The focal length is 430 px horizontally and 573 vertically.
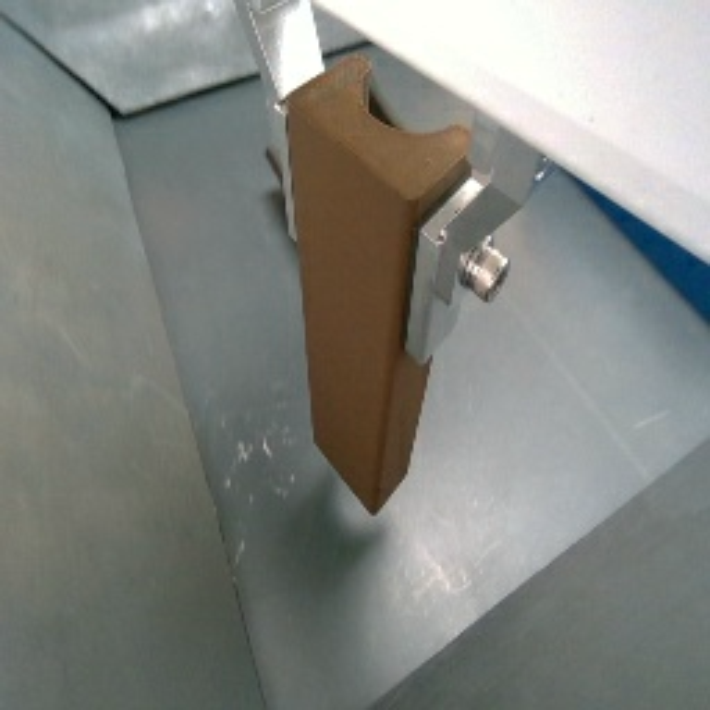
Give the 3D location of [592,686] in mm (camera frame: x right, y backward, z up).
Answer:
(98, -172, -100)

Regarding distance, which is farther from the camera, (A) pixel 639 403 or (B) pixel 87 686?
(A) pixel 639 403

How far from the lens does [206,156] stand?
44.7cm

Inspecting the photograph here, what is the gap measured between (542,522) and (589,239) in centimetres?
21.8

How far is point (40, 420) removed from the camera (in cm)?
21.3

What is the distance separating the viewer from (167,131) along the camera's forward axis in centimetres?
47.1

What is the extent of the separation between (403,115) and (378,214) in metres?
0.412

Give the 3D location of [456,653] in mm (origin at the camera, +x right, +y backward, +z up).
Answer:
(55, -214, -112)

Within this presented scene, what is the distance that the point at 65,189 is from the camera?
336 mm

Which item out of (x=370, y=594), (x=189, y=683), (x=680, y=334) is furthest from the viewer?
(x=680, y=334)

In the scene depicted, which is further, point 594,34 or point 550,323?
point 550,323

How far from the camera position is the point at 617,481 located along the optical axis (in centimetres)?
27.2

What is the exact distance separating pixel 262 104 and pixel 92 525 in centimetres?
40.7

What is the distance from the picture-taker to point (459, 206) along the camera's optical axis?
0.104 meters

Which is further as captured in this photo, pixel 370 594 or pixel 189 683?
pixel 370 594

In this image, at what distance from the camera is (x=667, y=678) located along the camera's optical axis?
163 mm

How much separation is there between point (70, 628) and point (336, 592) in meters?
0.128

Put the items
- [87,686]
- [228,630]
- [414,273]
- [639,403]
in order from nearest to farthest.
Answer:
1. [414,273]
2. [87,686]
3. [228,630]
4. [639,403]

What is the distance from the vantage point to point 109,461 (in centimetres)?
22.6

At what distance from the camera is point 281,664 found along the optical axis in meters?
0.226

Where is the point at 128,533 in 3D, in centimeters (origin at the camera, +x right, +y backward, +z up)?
(-10.7, -21.1, -6.6)

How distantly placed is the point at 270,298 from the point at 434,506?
0.177m

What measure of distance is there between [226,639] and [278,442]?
98 millimetres
